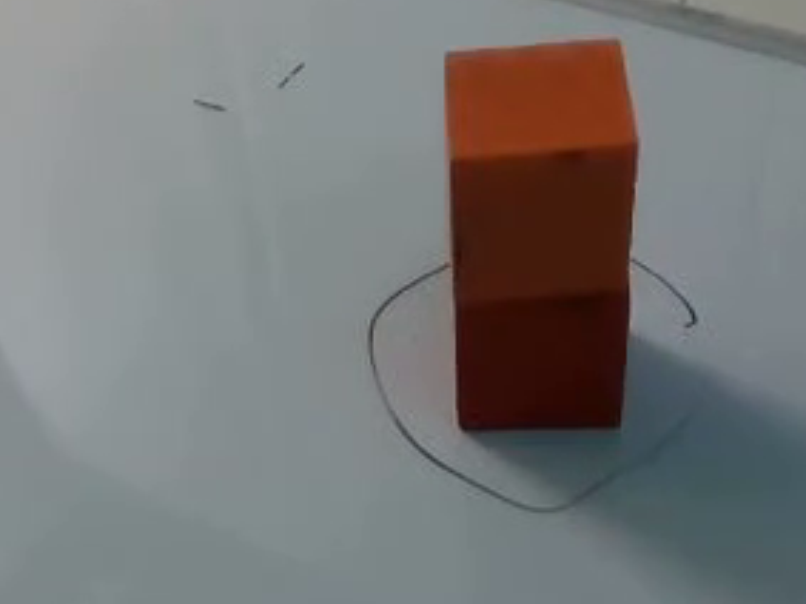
Prompt: Measure the orange cube for me, longest side. Answer in mm. A rough figure will do.
Response: ~109 mm

Prompt: Find the true width of the orange cube. Answer in mm. A rough figure will do.
Response: ~47 mm

Prompt: How far is the orange cube from where the picture was taken? Answer in mm. A rough figure will do.
Response: ~458 mm

